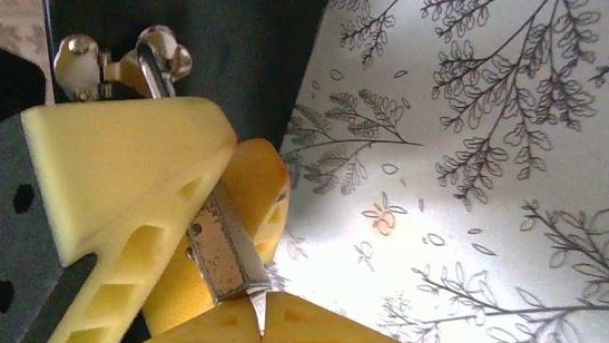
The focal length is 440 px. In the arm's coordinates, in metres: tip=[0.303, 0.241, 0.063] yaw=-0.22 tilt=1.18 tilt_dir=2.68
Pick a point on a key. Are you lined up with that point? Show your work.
Key: pixel (259, 306)
Where the gripper would land if it went straight down: (261, 317)
Offset right in the picture ≈ 0.006 m
Offset up in the picture ≈ 0.008 m
Picture right, in the arm's axes = (cos(yaw), sin(yaw)) = (cos(-0.22), sin(-0.22)) = (0.976, -0.218)
Picture up, in the arm's axes = (-sin(yaw), cos(yaw)) = (0.218, 0.976)
Move = offset right * picture right + offset up * picture up = 0.006 * (0.976, -0.218) + 0.008 * (0.218, 0.976) = (0.008, 0.006) m
New position = tip + move = (0.303, 0.241) + (0.008, 0.006) = (0.311, 0.247) m
Length of the move = sqrt(0.008^2 + 0.006^2) = 0.010 m
Lined up (within 0.02 m)? 0.010 < 0.02, so yes
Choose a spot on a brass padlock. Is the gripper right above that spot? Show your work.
Brass padlock: pixel (223, 253)
Where the gripper would land if it went straight down: (261, 317)
Offset right in the picture ≈ -0.003 m
Offset up in the picture ≈ 0.016 m
Picture right, in the arm's axes = (cos(yaw), sin(yaw)) = (cos(-0.22), sin(-0.22)) = (0.976, -0.218)
Picture up, in the arm's axes = (-sin(yaw), cos(yaw)) = (0.218, 0.976)
Move = offset right * picture right + offset up * picture up = -0.003 * (0.976, -0.218) + 0.016 * (0.218, 0.976) = (0.001, 0.016) m
New position = tip + move = (0.303, 0.241) + (0.001, 0.016) = (0.304, 0.257) m
Length of the move = sqrt(0.001^2 + 0.016^2) = 0.016 m
Lined up (within 0.02 m)? 0.016 < 0.02, so yes
